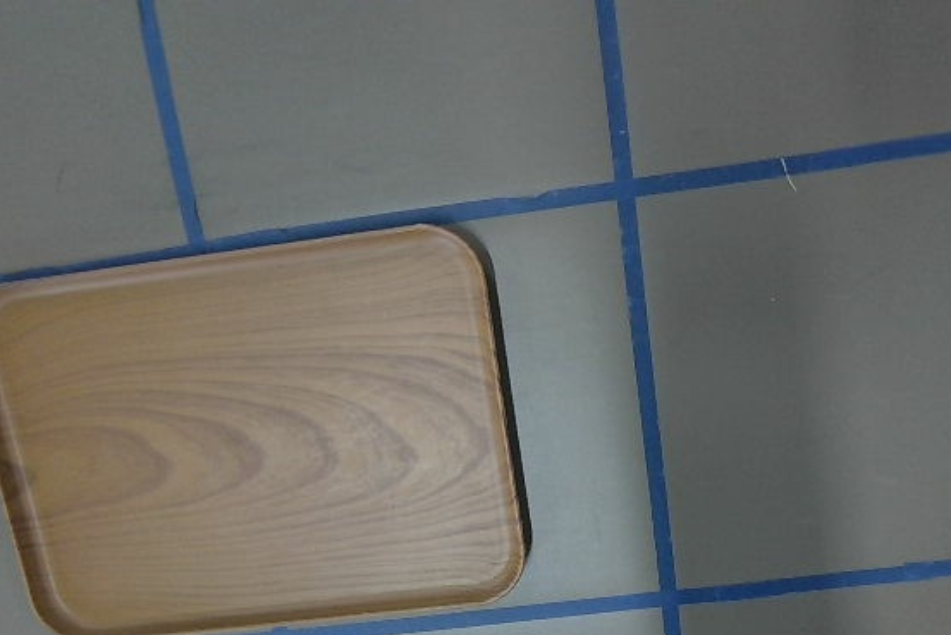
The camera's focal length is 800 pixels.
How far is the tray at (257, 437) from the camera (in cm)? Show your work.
True size: about 22.5 cm
Opposite edges: (226, 254), (277, 622)
Apparent size = sqrt((277 - 226)^2 + (622 - 254)^2) = 372 px
Depth = focal length * true size / apparent size = 800 * 22.5 / 372 = 48.4 cm
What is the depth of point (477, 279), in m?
0.442
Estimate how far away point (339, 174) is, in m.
0.437
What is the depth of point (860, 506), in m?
0.463
